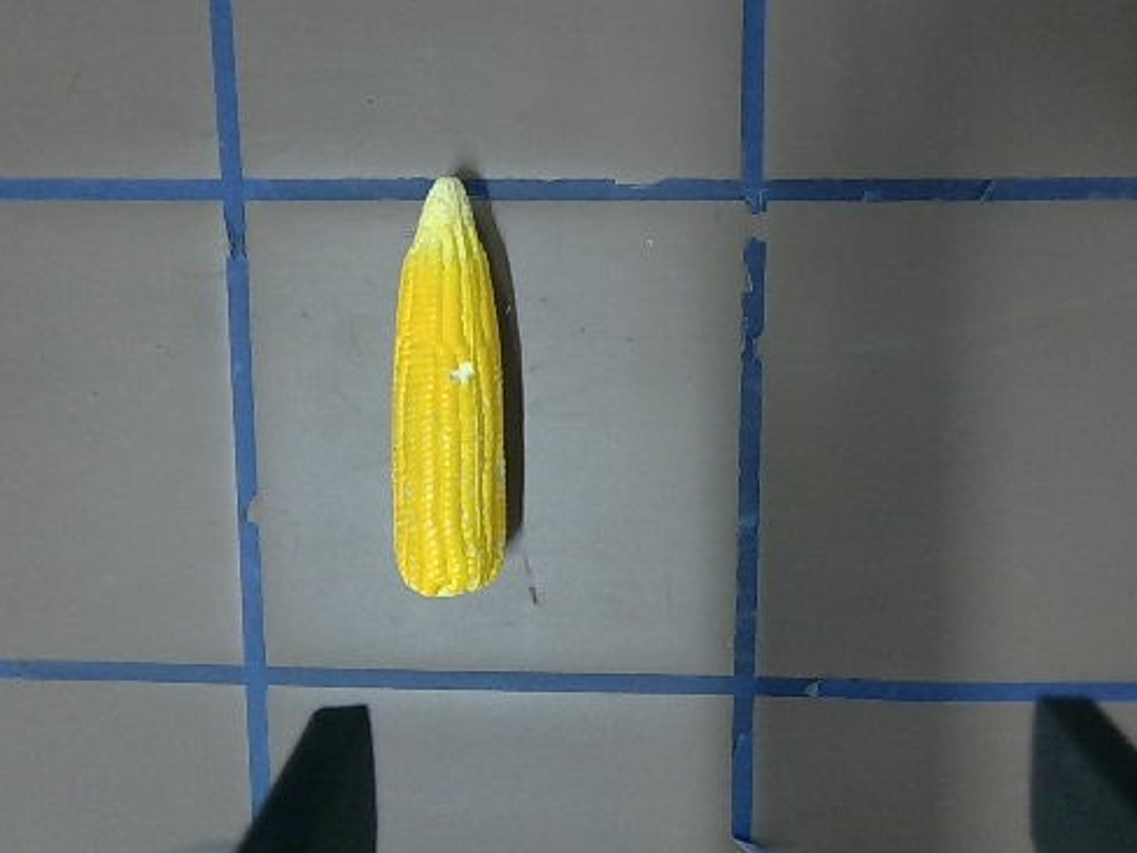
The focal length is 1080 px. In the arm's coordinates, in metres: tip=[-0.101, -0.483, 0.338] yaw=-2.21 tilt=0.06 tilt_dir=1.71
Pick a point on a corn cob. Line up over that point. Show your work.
Corn cob: at (448, 392)
Going straight down, the gripper lands at: (669, 352)
Error right in the picture ≈ -0.097 m
Error up in the picture ≈ -0.012 m
Picture right, in the arm's axes = (cos(yaw), sin(yaw)) = (cos(-2.21), sin(-2.21)) = (-0.597, -0.803)
Picture up, in the arm's axes = (-sin(yaw), cos(yaw)) = (0.803, -0.597)
Move = error right × picture right + error up × picture up = -0.097 × (-0.597, -0.803) + (-0.012) × (0.803, -0.597) = (0.048, 0.085) m
Goal = tip + move = (-0.101, -0.483) + (0.048, 0.085) = (-0.053, -0.398) m
Distance to move = √(0.048² + 0.085²) = 0.098 m
Lined up to begin with (within 0.02 m)? 0.098 ≥ 0.02, so no
